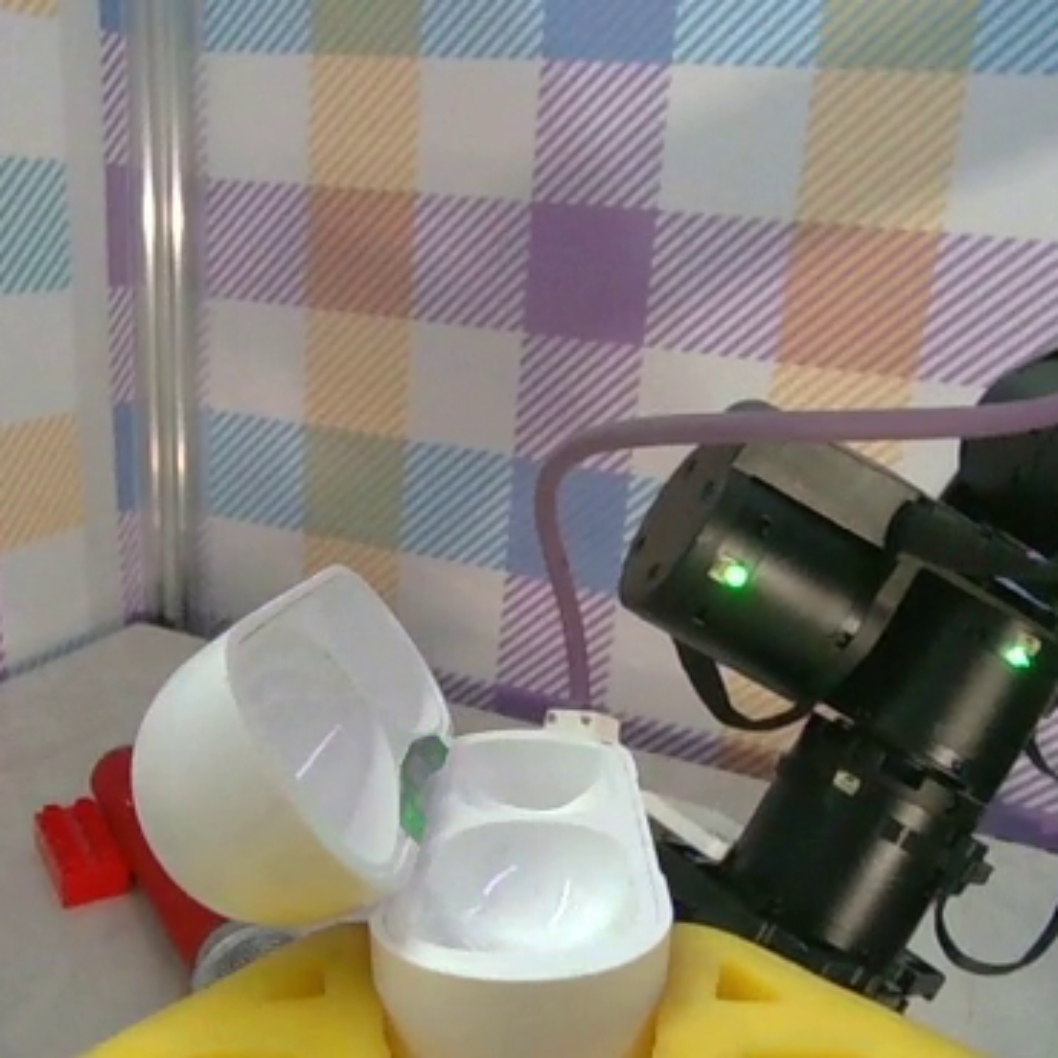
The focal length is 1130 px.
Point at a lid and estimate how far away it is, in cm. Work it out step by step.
Position in the image: (291, 748)
Opposite edges: (211, 645), (386, 895)
Size in the image = √((386 − 211)² + (895 − 645)²) = 305 px
Actual size ≈ 2.0 cm
Distance from the camera = focal length × actual size ÷ size in the image = 1130 × 2.0 ÷ 305 = 7.4 cm
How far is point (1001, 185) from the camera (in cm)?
65.0
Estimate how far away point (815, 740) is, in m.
0.331
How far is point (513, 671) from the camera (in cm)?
86.1
